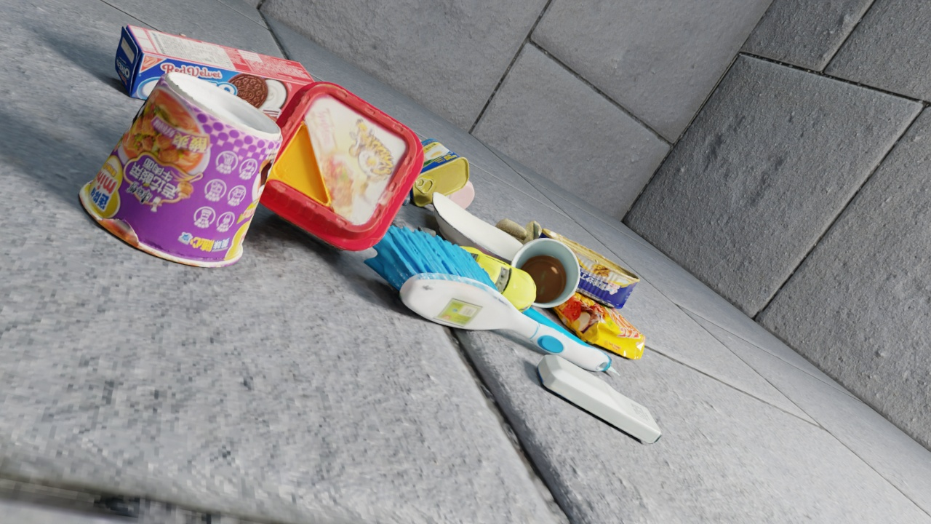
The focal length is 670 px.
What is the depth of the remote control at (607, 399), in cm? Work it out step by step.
Edge pixels: (538, 363), (661, 433)
Actual span parallel to the image plane: about 13.4 cm
Span in the image = sqrt((661 - 538)^2 + (433 - 363)^2) = 142 px
Distance from the camera = focal length * actual span / span in the image = 670 * 13.4 / 142 = 63.2 cm
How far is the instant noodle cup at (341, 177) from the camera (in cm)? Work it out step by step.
Edge pixels: (277, 119), (407, 196)
Actual span parallel to the image plane: about 12.8 cm
Span in the image = sqrt((407 - 277)^2 + (196 - 119)^2) = 151 px
Distance from the camera = focal length * actual span / span in the image = 670 * 12.8 / 151 = 56.8 cm
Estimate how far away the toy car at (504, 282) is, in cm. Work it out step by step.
Edge pixels: (459, 246), (526, 309)
Actual span parallel to the image plane: about 9.9 cm
Span in the image = sqrt((526 - 459)^2 + (309 - 246)^2) = 92 px
Distance from the camera = focal length * actual span / span in the image = 670 * 9.9 / 92 = 72.1 cm
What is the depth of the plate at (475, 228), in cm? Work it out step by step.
Edge pixels: (432, 197), (519, 249)
Actual span parallel to the image plane: about 14.2 cm
Span in the image = sqrt((519 - 432)^2 + (249 - 197)^2) = 101 px
Distance from the camera = focal length * actual span / span in the image = 670 * 14.2 / 101 = 94.2 cm
